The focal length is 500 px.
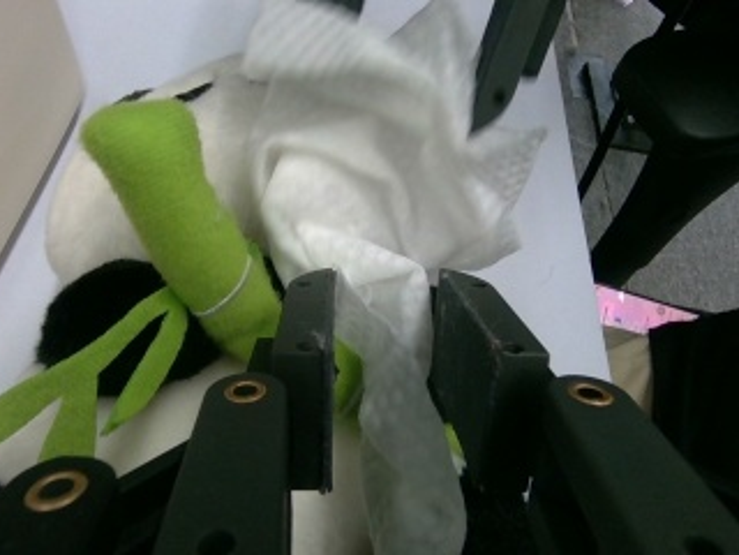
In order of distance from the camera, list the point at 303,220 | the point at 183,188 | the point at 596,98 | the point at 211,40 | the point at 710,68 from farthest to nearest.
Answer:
the point at 596,98 → the point at 710,68 → the point at 211,40 → the point at 303,220 → the point at 183,188

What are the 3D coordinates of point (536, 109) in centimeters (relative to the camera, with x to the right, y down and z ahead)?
(10.6, -10.6, 32.3)

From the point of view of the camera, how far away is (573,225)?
0.949 feet

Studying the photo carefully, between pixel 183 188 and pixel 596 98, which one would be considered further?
pixel 596 98

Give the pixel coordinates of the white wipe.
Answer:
(384, 218)

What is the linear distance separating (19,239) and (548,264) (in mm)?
265

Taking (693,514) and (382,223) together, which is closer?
(693,514)

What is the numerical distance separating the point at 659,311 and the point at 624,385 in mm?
180

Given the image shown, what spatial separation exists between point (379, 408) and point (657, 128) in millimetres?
297

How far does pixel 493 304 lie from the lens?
0.299 feet

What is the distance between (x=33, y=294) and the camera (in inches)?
8.52

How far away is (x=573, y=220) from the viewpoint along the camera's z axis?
0.29m

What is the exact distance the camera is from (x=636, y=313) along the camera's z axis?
0.51 m

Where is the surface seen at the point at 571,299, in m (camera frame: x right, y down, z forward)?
(0.105, 0.011, 0.267)

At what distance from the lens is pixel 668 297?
1.14m

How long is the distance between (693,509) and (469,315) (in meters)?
0.04

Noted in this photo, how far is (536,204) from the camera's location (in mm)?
290

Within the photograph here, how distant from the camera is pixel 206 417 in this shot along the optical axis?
6.2 centimetres
